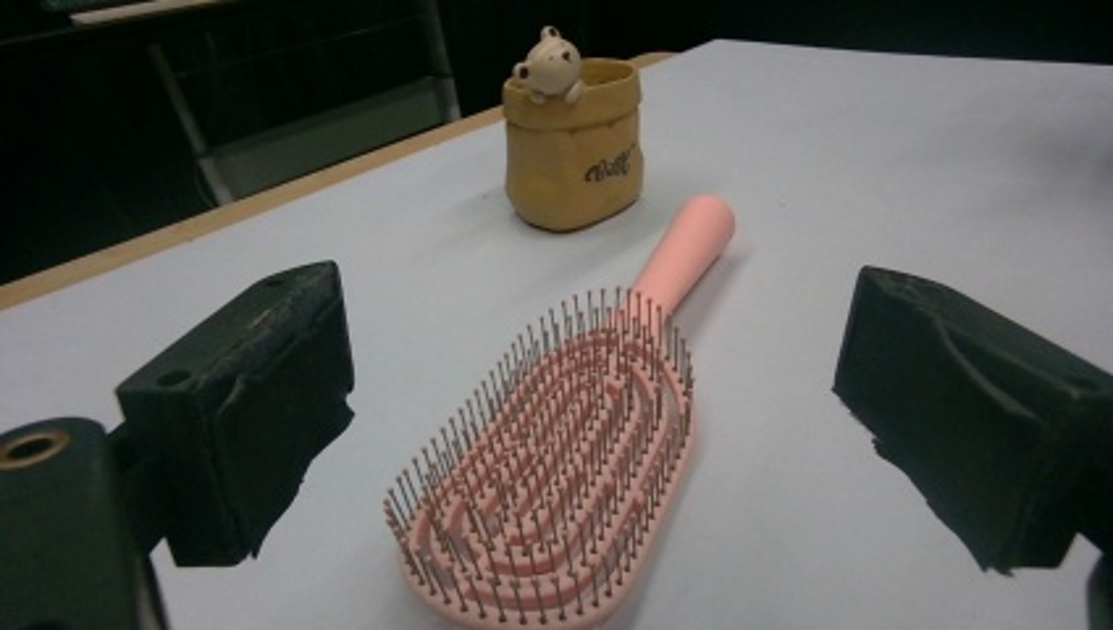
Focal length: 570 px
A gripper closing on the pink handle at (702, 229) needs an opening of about 23 millimeters.
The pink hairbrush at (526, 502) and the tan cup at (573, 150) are 201 millimeters apart.
